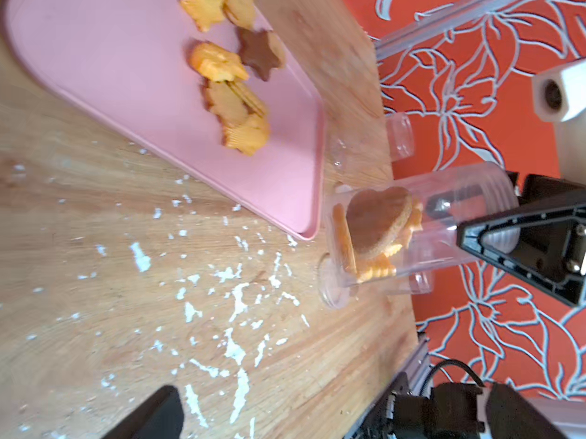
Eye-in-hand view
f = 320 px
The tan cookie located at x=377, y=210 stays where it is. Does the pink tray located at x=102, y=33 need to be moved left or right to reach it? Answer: right
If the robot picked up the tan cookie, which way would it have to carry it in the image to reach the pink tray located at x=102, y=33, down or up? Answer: up
